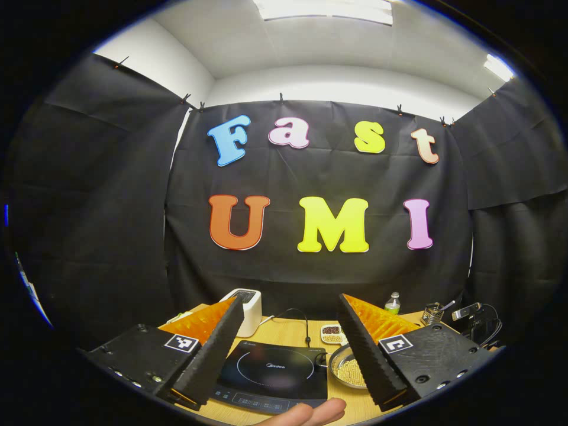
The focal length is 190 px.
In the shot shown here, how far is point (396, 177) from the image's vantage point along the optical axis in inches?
34.56

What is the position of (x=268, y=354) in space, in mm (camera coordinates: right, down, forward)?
(-52, 442, 381)

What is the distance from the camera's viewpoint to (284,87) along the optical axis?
1085mm

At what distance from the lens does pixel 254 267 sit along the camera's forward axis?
2.692 feet

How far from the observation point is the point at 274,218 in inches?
34.36

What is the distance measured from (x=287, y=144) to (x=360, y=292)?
931 mm

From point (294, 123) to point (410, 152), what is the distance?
2.355 ft

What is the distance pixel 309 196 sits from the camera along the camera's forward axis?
89.7 cm

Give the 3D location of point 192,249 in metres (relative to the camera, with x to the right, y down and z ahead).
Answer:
(-0.451, 0.203, 0.837)

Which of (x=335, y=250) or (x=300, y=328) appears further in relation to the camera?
(x=335, y=250)

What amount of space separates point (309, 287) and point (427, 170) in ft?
3.214

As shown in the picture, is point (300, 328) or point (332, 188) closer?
point (300, 328)

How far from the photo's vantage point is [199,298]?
800mm

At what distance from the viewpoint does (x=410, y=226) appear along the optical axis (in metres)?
0.785

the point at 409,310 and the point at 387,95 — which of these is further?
the point at 387,95

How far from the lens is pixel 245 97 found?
1.094m

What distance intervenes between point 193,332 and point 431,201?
3.682ft

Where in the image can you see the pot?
(348, 367)

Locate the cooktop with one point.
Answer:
[271, 370]
